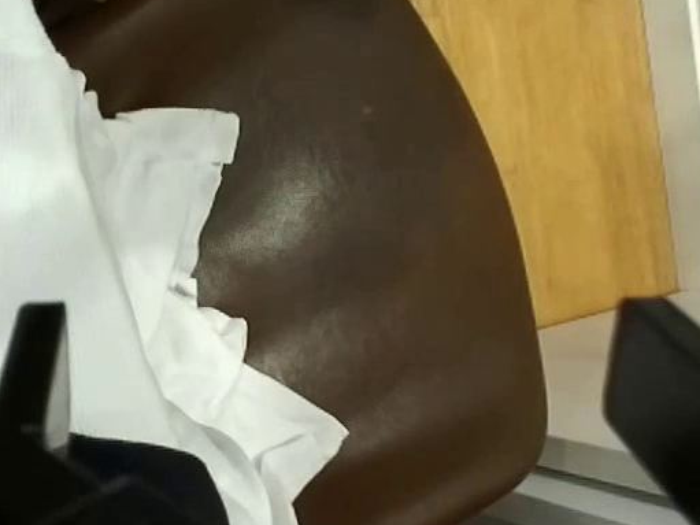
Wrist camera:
Where along the depth axis is the point at column 689, row 126, counting from the camera? A rough figure will do. Answer in a sentence.
The range from the camera to the point at column 689, row 126 is 1.7 m.
Where in the image do you see the brown chair, and how far from the camera (in m)? Don't guess: give "absent" if it isn't shown.
column 359, row 248, 0.9 m
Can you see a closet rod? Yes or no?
no
